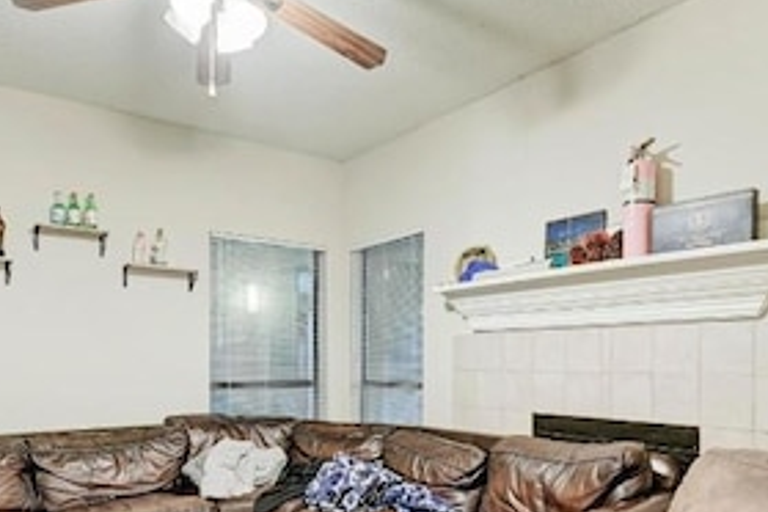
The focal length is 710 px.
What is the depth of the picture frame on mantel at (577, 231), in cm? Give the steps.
Edge pixels: (544, 229), (606, 229)
Real span ≈ 30.6 cm
Apparent span = 606 - 544 = 62 px
Distance = focal length · real span / apparent span = 710 · 30.6 / 62 = 350.4 cm
